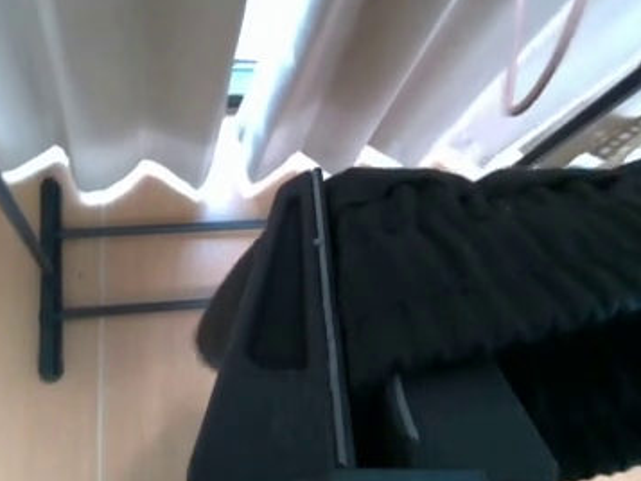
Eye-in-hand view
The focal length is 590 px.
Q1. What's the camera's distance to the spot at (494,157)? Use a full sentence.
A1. The camera sees the spot at (494,157) at a depth of 136.3cm.

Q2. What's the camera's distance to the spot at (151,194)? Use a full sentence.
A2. The camera sees the spot at (151,194) at a depth of 125.2cm.

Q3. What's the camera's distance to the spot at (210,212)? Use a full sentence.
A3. The camera sees the spot at (210,212) at a depth of 127.1cm.

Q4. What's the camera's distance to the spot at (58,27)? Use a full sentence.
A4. The camera sees the spot at (58,27) at a depth of 73.0cm.

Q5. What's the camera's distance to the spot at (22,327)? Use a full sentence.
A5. The camera sees the spot at (22,327) at a depth of 111.0cm.

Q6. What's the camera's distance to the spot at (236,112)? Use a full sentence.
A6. The camera sees the spot at (236,112) at a depth of 127.8cm.

